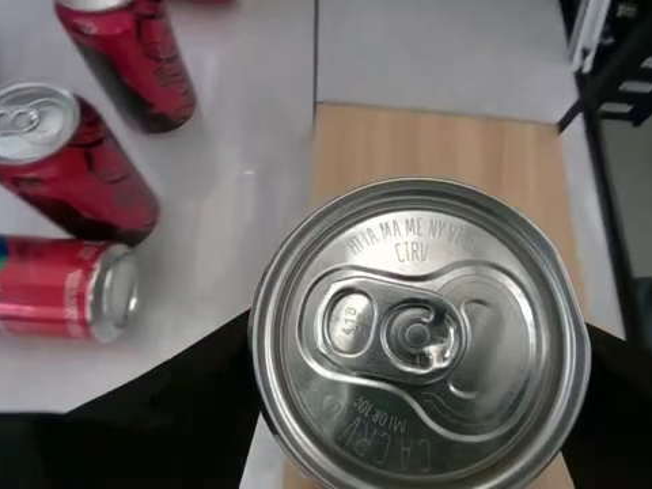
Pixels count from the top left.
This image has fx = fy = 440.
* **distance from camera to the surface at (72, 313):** 0.264 metres
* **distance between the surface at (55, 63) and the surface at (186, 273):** 0.239 metres
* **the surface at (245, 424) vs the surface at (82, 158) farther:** the surface at (82, 158)
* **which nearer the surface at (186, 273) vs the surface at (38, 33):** the surface at (186, 273)
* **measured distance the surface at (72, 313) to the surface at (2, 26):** 0.319 metres
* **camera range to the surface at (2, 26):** 0.416 metres
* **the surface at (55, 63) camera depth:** 0.403 metres
